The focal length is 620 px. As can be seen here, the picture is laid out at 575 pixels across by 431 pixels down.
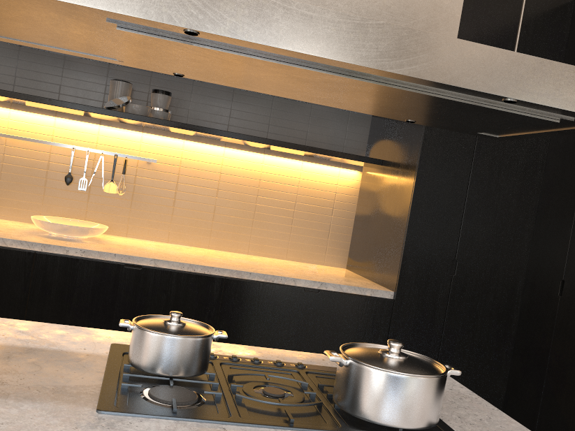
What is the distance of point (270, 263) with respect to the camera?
14.6 feet

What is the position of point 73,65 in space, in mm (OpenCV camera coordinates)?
(-1531, -1072, 4385)

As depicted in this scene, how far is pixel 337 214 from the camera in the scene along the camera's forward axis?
4890 millimetres

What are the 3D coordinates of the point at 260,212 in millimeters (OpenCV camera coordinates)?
(-204, -27, 4754)

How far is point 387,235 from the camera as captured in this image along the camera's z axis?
13.9 ft

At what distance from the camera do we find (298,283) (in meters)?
3.83

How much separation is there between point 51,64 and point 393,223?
2.64 meters

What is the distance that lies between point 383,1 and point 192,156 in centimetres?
349

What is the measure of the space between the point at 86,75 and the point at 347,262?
241cm

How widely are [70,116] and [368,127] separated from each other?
2245 millimetres

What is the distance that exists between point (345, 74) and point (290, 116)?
353 cm

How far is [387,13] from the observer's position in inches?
49.1

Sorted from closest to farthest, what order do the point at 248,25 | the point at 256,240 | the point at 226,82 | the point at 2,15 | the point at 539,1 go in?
the point at 248,25 → the point at 2,15 → the point at 226,82 → the point at 539,1 → the point at 256,240

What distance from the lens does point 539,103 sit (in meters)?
1.26

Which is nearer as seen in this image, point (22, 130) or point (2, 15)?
point (2, 15)

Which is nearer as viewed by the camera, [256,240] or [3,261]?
[3,261]

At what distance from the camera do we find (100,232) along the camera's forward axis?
13.1ft

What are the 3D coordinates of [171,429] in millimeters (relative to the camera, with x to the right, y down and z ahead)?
(-226, 417, 1205)

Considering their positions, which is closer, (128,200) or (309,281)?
(309,281)

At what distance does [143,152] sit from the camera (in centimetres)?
453

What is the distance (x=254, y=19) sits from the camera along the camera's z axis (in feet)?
3.67

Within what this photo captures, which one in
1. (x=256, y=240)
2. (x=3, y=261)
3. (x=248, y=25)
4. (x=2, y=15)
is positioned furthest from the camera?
(x=256, y=240)

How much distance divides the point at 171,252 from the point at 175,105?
1.17 meters
